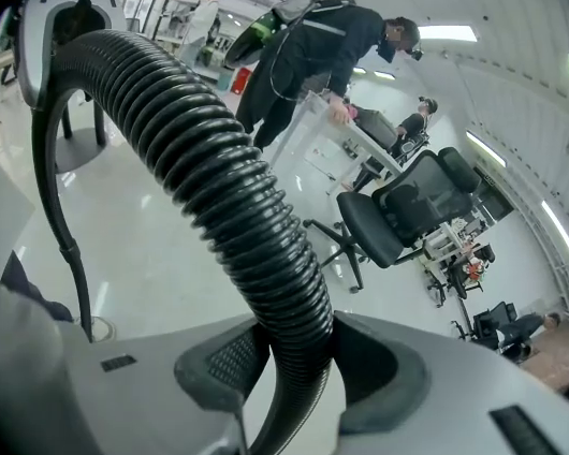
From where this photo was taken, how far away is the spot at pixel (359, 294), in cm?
Estimated at 112 centimetres.
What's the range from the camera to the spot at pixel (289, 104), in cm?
Its depth is about 94 centimetres.
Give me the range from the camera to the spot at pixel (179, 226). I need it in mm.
I'd say 796 millimetres.
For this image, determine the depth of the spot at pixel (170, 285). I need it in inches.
Approximately 24 inches.
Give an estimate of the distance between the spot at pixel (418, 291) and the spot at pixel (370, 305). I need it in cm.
roughly 123 centimetres
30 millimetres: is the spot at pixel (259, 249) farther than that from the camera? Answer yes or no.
yes
